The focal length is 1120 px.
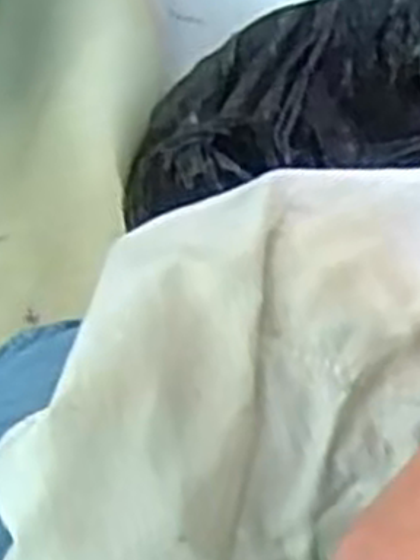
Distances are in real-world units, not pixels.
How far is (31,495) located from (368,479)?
0.129 meters

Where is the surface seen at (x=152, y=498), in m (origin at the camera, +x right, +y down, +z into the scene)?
(-0.020, 0.075, 0.379)

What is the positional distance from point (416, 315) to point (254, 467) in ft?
0.271

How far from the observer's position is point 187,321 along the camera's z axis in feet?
1.314

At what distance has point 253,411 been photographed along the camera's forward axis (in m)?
0.403

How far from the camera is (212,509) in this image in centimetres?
39.4

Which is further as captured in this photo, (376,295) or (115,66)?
(115,66)

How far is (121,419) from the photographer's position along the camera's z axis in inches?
14.71

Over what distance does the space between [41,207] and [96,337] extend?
1.980 feet

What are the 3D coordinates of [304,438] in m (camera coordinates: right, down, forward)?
(0.034, 0.057, 0.406)

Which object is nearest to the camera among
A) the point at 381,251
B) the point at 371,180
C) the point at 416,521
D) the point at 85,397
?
the point at 416,521

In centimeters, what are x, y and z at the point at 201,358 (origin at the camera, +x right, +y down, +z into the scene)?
(-0.3, 2.8, 39.8)

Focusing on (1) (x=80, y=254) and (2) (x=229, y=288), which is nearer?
(2) (x=229, y=288)

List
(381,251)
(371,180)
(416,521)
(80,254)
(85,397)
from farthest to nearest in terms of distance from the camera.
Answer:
(80,254)
(371,180)
(381,251)
(85,397)
(416,521)

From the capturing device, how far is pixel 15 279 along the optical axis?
94.6cm

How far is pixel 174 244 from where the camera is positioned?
44.2 centimetres

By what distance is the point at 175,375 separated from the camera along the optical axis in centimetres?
39.0

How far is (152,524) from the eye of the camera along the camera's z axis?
379mm

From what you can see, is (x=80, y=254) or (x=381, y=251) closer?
(x=381, y=251)

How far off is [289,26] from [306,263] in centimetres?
51.1

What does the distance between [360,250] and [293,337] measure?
53 mm

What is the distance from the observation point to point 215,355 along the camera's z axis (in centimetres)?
40.1

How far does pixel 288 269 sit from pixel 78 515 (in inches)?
5.11
